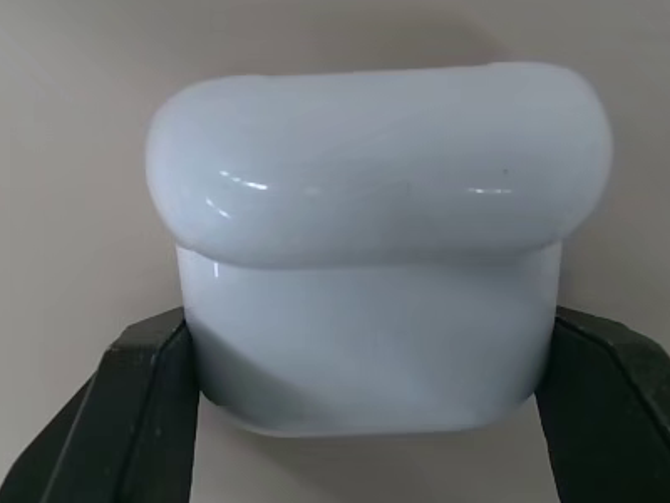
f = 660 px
Could you tell me how far apart point (396,428) and the white case at (374,248) really are (mm)? Write numbers in words. -> Twenty-seven millimetres.
What's the depth of point (553,178) in this frame (mm)? Write numbers in words. -> Seventy-one millimetres.
How far from point (352,409) is point (553,178) (mm)? Write numbers in words. -> Thirty-eight millimetres.
Compute the depth of point (310,368) in camera coordinates. [mm] Write numbers in words. -> Eighty-three millimetres.
